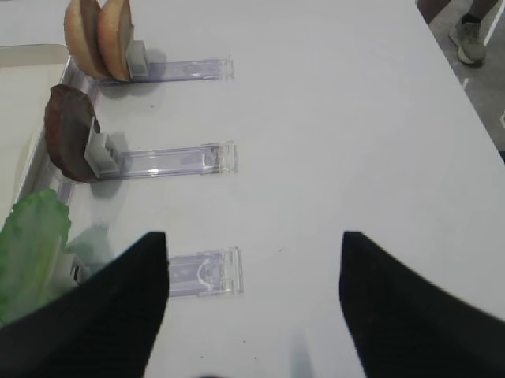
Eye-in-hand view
### In which direction and by how much should the end effector translate sideways to align with the lettuce leaf seen at column 32, row 245 in cm?
15.3 centimeters left

### Tell me how much farther the gripper must advance to line up with the lettuce leaf seen at column 32, row 245. (in cm)
13.0 centimeters

